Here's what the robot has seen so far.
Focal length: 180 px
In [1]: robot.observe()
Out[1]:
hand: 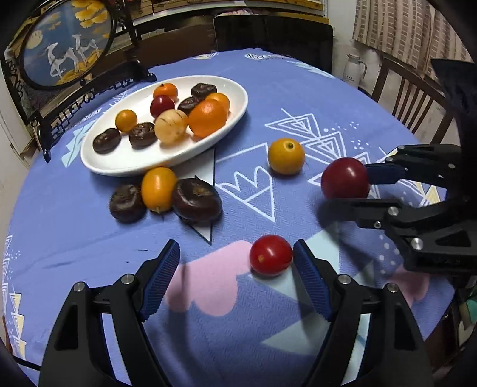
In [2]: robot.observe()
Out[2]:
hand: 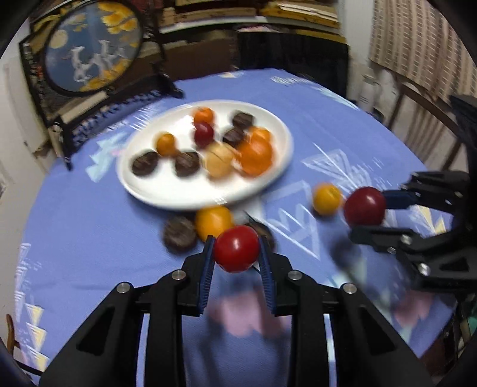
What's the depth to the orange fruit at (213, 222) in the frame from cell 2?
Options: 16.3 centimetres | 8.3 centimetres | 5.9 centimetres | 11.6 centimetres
16.3 centimetres

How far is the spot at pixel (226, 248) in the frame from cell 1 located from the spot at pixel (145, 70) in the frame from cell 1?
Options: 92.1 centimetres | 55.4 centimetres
55.4 centimetres

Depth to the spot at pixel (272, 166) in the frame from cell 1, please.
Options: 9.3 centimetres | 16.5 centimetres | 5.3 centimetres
16.5 centimetres

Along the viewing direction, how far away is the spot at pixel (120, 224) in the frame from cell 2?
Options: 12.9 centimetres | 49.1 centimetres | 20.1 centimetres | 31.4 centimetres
20.1 centimetres

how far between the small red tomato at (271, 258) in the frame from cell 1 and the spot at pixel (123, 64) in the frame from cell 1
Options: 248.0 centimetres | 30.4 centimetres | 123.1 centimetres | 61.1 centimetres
61.1 centimetres

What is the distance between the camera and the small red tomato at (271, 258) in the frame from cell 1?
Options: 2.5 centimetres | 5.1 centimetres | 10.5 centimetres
10.5 centimetres

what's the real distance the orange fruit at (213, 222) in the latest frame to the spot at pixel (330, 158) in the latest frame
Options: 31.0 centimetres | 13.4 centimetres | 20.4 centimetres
20.4 centimetres

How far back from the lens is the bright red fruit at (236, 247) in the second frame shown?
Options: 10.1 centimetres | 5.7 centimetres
10.1 centimetres

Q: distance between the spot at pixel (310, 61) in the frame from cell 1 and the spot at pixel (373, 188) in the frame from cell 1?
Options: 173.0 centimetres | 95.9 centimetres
173.0 centimetres

